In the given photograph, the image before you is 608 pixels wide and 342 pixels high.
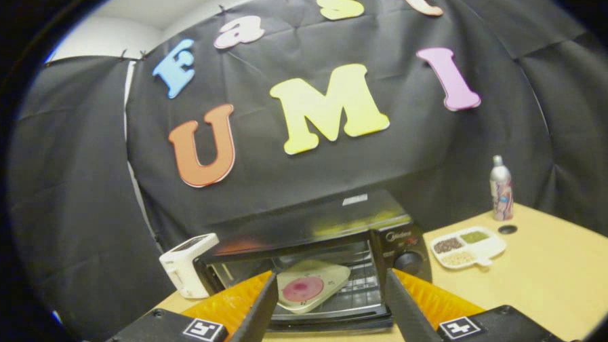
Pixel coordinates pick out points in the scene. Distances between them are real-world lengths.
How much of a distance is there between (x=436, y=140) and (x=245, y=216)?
0.693m

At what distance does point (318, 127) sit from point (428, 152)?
0.361m

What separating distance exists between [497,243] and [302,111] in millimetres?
694

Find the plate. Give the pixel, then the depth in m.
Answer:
[307,286], 0.357 m

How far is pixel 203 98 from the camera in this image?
0.728m

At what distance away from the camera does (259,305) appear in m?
0.096

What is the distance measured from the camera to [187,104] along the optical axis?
28.70 inches

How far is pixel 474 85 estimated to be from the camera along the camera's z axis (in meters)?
0.551

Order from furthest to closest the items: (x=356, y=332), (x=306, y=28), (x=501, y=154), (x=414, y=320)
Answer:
(x=306, y=28), (x=501, y=154), (x=356, y=332), (x=414, y=320)

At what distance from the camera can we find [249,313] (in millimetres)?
85

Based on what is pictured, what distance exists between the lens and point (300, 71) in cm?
69.6

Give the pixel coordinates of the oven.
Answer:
[306,254]

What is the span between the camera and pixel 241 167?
71.5 cm

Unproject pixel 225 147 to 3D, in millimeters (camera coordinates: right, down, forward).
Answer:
(-272, -95, 714)

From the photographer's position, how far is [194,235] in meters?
0.727

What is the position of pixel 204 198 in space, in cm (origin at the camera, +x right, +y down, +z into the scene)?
(-36.8, 10.5, 73.4)

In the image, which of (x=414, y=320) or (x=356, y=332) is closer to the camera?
(x=414, y=320)

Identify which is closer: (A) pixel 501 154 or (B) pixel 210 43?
(A) pixel 501 154

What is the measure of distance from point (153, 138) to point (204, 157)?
27.1cm
